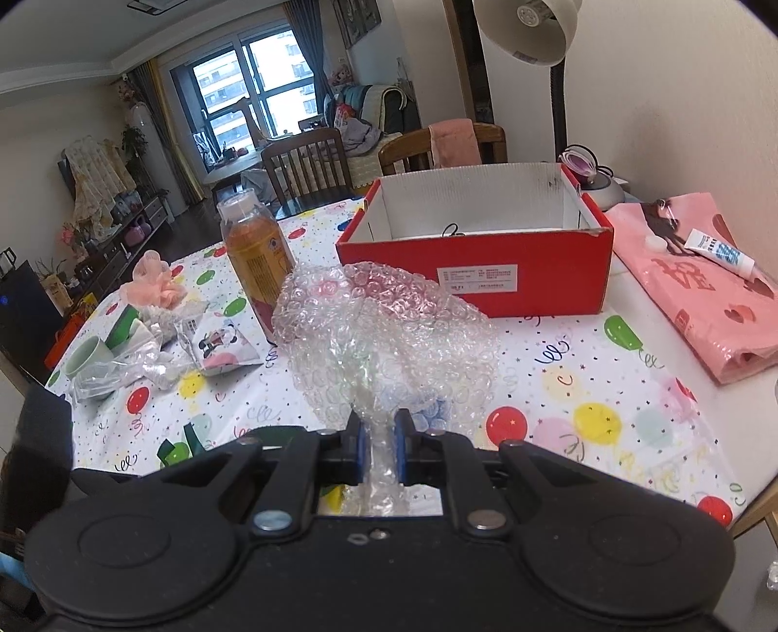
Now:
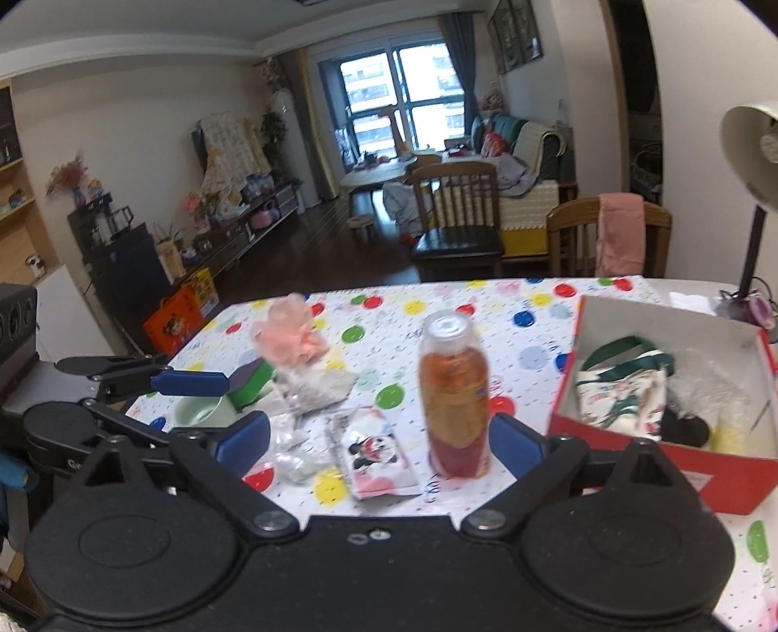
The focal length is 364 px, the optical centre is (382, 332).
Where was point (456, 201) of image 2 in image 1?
[307, 170]
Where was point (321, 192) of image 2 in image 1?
[187, 198]
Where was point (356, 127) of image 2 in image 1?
[216, 128]
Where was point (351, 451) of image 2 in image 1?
[201, 346]
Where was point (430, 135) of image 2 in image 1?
[285, 121]
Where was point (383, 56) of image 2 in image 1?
[233, 53]
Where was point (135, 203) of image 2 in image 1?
[16, 244]
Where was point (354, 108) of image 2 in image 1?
[210, 109]
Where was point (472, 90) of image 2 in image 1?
[322, 68]
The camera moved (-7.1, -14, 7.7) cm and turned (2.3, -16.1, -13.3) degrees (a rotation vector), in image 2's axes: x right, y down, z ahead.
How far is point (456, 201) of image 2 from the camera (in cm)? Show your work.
Same point in image 1: (307, 170)
Lens distortion: too large to triangulate
Estimated depth ≈ 182.5 cm
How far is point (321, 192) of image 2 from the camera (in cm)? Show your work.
Same point in image 1: (187, 198)
Lens distortion: too large to triangulate
Estimated depth ≈ 467.8 cm
